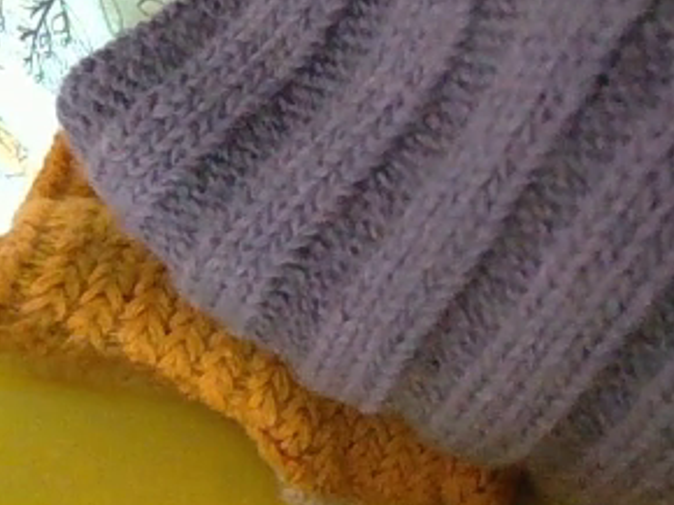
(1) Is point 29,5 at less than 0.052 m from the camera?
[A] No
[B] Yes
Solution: A
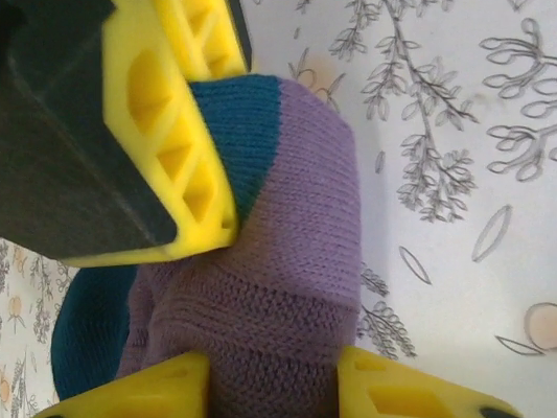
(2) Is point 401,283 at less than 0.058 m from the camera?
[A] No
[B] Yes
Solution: A
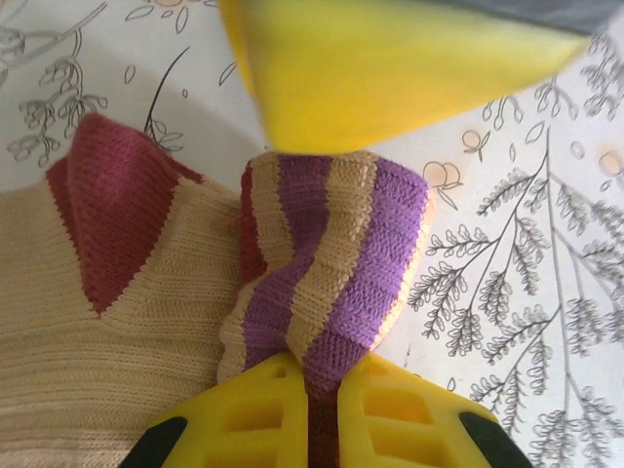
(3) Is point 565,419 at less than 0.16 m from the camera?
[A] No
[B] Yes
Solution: B
